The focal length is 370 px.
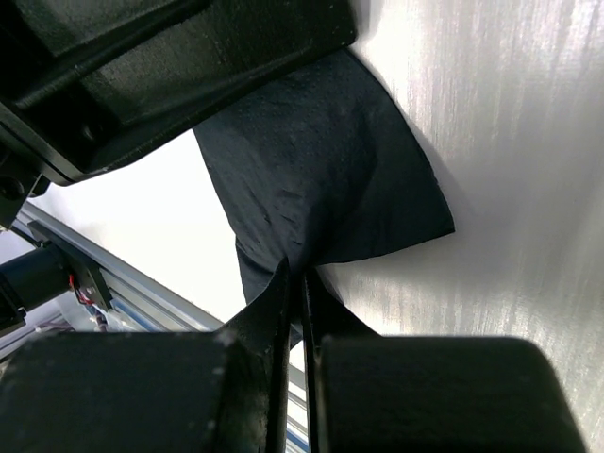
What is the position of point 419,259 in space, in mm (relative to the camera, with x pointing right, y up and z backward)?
(38, -11, -120)

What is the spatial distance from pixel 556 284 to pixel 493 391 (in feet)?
0.269

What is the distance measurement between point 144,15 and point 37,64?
0.099 feet

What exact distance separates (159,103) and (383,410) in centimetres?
9.4

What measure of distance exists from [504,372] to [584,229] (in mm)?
74

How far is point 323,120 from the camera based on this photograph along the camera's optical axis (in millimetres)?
114

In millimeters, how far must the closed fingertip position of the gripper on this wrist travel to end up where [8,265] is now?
411

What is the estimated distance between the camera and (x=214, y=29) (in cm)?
8.7

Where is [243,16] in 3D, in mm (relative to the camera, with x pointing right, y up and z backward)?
(-14, 49, -85)

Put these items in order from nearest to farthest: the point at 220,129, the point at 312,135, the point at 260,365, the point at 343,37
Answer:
the point at 260,365 → the point at 343,37 → the point at 312,135 → the point at 220,129

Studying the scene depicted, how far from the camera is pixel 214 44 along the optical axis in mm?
89

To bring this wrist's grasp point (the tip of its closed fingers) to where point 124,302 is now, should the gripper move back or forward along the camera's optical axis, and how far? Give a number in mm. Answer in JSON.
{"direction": "forward", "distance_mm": 233}

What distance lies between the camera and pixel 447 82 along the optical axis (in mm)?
90

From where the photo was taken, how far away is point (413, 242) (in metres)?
0.113

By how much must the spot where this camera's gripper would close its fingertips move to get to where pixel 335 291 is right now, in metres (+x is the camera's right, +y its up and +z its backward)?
(0.016, -0.009, -0.006)

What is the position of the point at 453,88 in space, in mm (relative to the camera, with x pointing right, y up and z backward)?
(37, 34, -90)

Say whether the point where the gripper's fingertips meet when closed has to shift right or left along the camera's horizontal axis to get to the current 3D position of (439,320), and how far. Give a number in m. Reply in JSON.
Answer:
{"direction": "right", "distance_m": 0.049}

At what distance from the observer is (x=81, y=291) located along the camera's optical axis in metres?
0.443

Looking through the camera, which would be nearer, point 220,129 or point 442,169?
point 442,169

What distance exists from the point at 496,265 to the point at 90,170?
0.114 metres

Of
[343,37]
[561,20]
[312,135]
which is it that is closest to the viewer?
[561,20]

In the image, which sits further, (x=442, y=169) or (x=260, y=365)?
(x=442, y=169)

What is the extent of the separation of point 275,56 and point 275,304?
2.54 inches

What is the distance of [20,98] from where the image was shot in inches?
3.25

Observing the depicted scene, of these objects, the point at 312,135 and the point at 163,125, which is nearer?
the point at 163,125

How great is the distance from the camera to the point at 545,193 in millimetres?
88

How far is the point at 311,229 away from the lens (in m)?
0.128
